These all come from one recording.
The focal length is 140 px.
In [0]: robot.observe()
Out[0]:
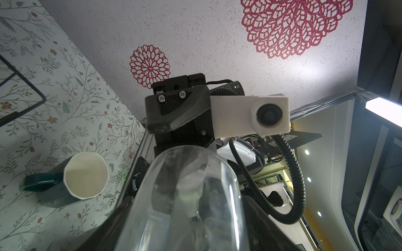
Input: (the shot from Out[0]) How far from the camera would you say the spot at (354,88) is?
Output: 63.4 centimeters
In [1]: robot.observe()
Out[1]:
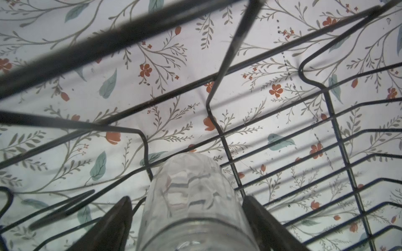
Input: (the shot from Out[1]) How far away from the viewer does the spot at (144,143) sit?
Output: 15.2 centimeters
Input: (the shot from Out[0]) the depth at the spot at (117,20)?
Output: 51.1 centimeters
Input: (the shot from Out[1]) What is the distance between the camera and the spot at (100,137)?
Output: 15.2 centimeters
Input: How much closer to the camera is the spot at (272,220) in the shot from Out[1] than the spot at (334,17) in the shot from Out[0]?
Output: 43.1 centimeters
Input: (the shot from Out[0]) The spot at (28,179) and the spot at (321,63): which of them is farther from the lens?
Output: The spot at (321,63)
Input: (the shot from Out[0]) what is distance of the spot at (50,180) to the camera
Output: 22.3 centimeters
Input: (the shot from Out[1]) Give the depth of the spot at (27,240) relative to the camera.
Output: 15.4 centimeters
